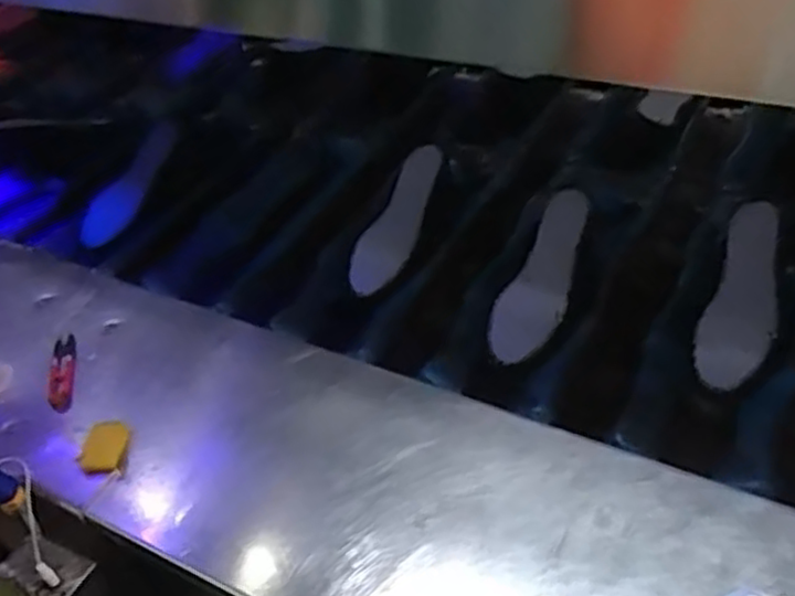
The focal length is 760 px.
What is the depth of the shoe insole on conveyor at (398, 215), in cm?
88.8
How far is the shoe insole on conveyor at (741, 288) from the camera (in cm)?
73.3
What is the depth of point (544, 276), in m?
0.777
